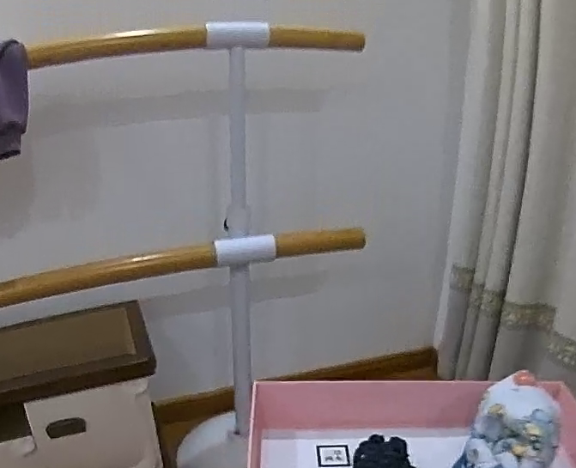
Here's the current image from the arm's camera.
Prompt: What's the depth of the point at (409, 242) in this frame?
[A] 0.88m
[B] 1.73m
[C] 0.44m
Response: [B]

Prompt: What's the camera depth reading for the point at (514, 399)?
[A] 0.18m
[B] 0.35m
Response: [B]

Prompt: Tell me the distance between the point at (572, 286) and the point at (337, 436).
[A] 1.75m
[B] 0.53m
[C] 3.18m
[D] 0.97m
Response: [D]

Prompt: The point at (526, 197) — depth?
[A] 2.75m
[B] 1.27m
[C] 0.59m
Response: [B]

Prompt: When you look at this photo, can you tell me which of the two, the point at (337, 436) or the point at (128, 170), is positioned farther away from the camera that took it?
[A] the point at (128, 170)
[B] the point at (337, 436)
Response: [A]

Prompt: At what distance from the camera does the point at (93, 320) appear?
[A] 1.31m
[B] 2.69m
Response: [A]

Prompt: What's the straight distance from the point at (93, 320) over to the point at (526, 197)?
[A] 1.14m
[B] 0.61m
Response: [A]

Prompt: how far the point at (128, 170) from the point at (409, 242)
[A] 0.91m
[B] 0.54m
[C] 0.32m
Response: [A]

